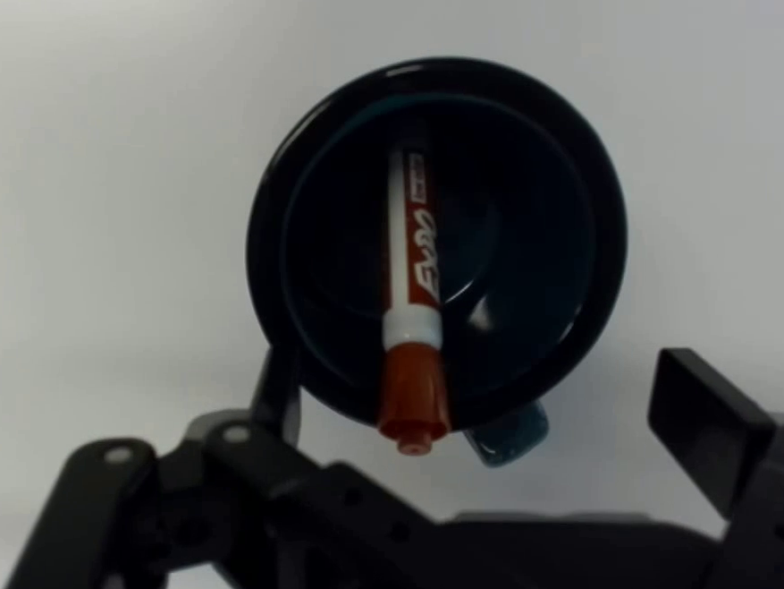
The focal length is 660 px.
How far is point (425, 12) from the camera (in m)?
0.245
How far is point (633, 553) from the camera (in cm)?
8.9
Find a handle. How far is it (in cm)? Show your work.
Position in the image: (510, 438)
Endpoints: (476, 452), (548, 420)
Apparent span = √((548 - 476)² + (452 - 420)²) = 79 px
True span ≈ 2.5 cm
Depth = focal length · true span / apparent span = 660 · 2.5 / 79 = 20.9 cm
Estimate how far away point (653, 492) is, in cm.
30.4
